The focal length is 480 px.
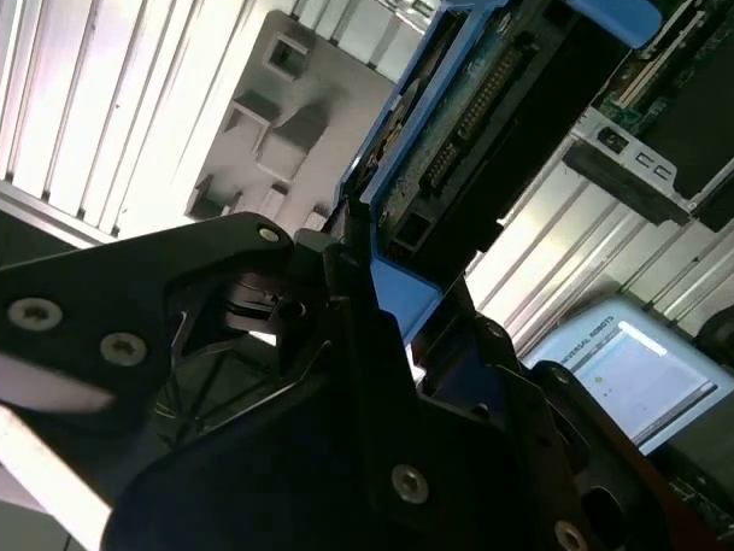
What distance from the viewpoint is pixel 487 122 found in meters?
0.117

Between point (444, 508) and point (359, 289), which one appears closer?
point (444, 508)

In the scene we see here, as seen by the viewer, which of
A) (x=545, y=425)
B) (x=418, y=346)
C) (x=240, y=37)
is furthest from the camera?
(x=240, y=37)

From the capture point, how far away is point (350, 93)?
44.4cm

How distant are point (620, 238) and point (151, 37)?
1.659 feet

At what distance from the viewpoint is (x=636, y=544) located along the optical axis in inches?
3.39

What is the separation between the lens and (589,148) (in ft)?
1.045

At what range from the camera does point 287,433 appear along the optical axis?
0.070m

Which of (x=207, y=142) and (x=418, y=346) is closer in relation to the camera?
(x=418, y=346)

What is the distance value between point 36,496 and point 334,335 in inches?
1.96

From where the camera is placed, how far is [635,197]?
0.334m

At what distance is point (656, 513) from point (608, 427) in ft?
0.067

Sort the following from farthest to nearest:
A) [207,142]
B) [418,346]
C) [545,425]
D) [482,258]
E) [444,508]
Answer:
[482,258] → [207,142] → [418,346] → [545,425] → [444,508]

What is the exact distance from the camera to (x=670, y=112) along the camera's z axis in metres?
0.412

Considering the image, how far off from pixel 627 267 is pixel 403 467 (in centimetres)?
53.6

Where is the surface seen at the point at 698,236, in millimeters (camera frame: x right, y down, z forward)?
(350, -41, 500)

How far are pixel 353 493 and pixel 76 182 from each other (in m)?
0.558

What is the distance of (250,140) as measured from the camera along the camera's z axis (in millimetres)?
466

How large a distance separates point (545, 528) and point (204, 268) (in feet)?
0.232

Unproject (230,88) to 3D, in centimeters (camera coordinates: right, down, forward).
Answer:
(-13.0, -17.9, 45.6)

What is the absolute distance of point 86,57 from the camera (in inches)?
17.72

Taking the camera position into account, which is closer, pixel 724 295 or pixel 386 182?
pixel 386 182

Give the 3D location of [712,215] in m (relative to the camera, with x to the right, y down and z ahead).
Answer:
(0.225, -0.039, 0.309)
